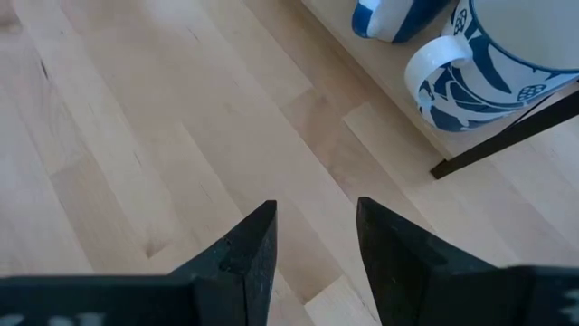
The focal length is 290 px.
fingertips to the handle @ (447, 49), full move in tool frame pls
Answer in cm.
Measured from the fingertips in gripper coordinates, the handle @ (447, 49) lies 8 cm to the right, 6 cm up and 9 cm forward.
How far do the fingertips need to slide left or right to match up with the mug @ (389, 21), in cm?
I need to move sideways to line up with the mug @ (389, 21), and the move is 7 cm to the right.
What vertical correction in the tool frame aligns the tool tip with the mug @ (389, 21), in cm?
For the arm to point straight at the mug @ (389, 21), its up/down shift in the gripper's own frame is 8 cm up.
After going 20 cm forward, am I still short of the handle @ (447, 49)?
No
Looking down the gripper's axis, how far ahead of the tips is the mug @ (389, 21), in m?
Along the gripper's pointing direction, the mug @ (389, 21) lies ahead of the fingertips by 0.18 m.
